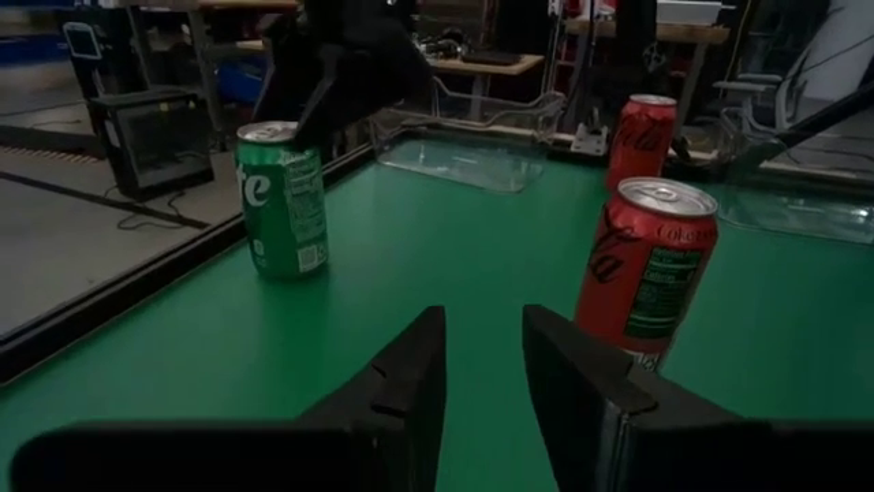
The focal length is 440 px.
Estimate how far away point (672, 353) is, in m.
0.32
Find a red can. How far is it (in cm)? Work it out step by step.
Position in the image: (657, 234)
Opposite edges: (595, 244), (696, 289)
Apparent span = √((696 - 595)² + (289 - 244)²) = 111 px
True span ≈ 5.9 cm
Distance from the camera = focal length × true span / apparent span = 440 × 5.9 / 111 = 23.4 cm
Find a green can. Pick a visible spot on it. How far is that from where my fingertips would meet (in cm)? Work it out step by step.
Where the fingertips would meet: at (481, 328), depth ≈ 11.0 cm
Green can: at (277, 170), depth ≈ 33.2 cm
Forward = object depth - fingertip depth = 33.2 - 11.0 = 22.2 cm
Right of the fingertips ≈ -13.2 cm
Down from the fingertips ≈ -8.0 cm
Straight-line distance = √(forward² + right² + down²) = √(22.2² + (-13.2)² + (-8.0)²) = 27.0 cm
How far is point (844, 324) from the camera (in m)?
0.36
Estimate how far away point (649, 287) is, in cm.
24.4
